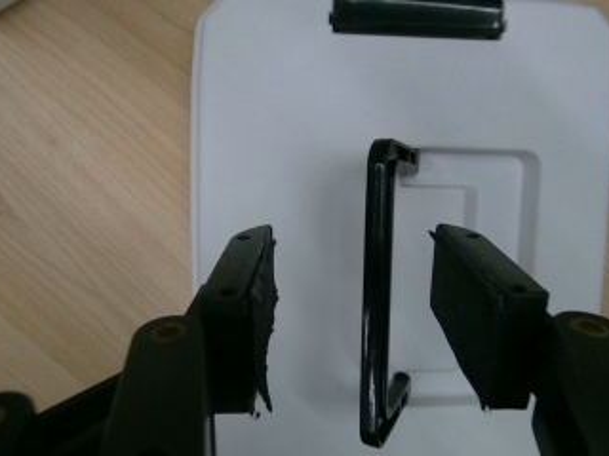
Operator: What is the direct line distance between the point located at x=299, y=114 and pixel x=495, y=265? Tell me briefly.
Robot: approx 132 mm
Operator: depth of pixel x=324, y=84
Tell me briefly.
Robot: 189 mm, roughly.
Operator: Estimate the camera's range to pixel x=80, y=346. Tell me briefly.
Robot: The camera is 201 mm from pixel x=80, y=346.
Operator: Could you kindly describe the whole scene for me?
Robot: The view looks down at a white object with rounded corners and a recessed area, resting on a light wood-grain surface. A glossy black handle lies over the white object, between two dark gripper jaws that come in from the bottom of the view. Another dark, glossy piece is at the top edge of the white object.
Operator: Which lies at the greater depth: the point located at x=299, y=114 or pixel x=495, y=265? Tell me briefly.
Robot: Probably the point located at x=299, y=114.
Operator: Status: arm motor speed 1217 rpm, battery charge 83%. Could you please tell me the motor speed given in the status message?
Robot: The arm motor speed is 1217 rpm.
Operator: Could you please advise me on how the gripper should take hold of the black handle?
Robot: Close the two jaws gently on either side of the handle's long bar, keeping clear of the white surface beneath.
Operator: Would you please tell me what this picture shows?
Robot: It shows two black gripper jaws on either side of a glossy black handle, over a white panel-like object on a wood-grain surface.
